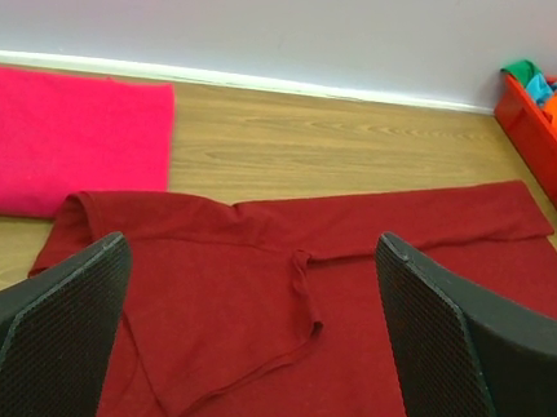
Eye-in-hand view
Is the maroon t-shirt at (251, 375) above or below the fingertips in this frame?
Below
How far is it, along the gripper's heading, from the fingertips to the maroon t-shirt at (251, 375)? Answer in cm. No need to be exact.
Around 8 centimetres
